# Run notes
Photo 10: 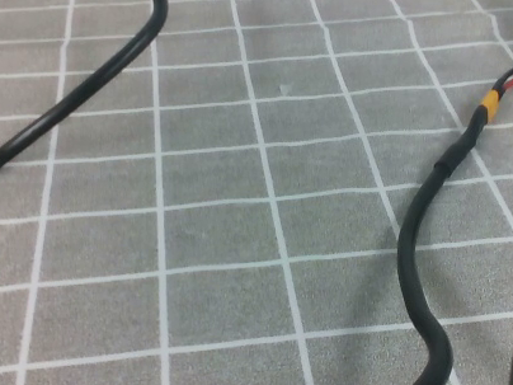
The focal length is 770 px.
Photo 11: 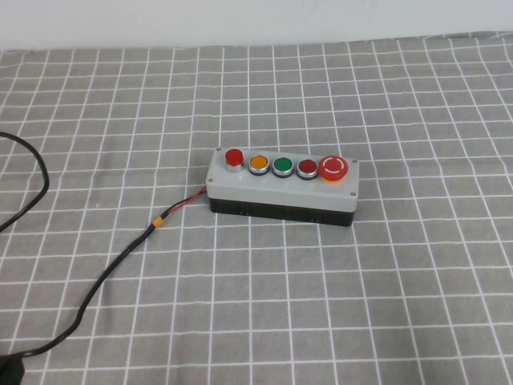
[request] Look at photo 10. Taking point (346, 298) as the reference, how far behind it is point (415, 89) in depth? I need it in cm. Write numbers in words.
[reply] Ten centimetres
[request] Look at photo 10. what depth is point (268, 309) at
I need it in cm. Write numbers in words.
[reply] Twenty-eight centimetres
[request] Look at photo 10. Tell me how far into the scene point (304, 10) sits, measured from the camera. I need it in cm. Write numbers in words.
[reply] Forty-five centimetres
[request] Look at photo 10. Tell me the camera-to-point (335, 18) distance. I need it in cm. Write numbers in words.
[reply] Forty-four centimetres
